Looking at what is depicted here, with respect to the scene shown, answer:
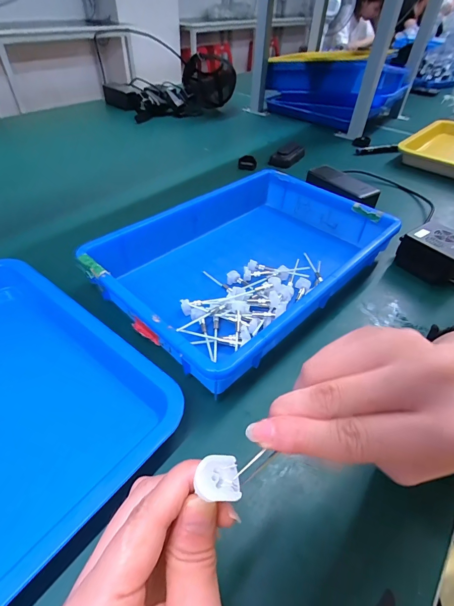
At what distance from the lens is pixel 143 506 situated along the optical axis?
0.427ft

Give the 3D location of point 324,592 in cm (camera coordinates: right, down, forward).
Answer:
(6.4, 19.1, 21.7)

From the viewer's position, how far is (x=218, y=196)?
1.621ft

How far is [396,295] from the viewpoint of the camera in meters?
0.441

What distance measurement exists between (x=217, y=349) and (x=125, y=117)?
2.662 ft

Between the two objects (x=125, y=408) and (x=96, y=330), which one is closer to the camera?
(x=125, y=408)

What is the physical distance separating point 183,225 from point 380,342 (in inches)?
14.60

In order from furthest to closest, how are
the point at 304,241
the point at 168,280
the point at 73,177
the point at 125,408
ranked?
the point at 73,177
the point at 304,241
the point at 168,280
the point at 125,408

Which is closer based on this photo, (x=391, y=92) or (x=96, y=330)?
(x=96, y=330)

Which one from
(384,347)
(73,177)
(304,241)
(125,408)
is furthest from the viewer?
(73,177)

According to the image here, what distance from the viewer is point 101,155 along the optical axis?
71.2 cm

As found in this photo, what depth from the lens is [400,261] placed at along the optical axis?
0.469 meters

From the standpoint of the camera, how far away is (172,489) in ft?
0.444

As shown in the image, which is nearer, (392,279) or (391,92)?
(392,279)

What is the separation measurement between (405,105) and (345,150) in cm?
97.6

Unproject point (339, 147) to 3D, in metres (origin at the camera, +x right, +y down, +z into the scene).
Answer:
(0.311, -0.429, 0.904)

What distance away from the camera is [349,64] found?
0.899 m

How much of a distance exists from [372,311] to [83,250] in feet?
1.165

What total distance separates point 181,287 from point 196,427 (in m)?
0.188

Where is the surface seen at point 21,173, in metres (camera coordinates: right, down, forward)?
(-0.380, -0.239, 0.607)

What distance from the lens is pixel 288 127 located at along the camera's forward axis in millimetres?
976

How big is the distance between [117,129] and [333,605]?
98.0 centimetres

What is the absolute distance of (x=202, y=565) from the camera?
130 mm
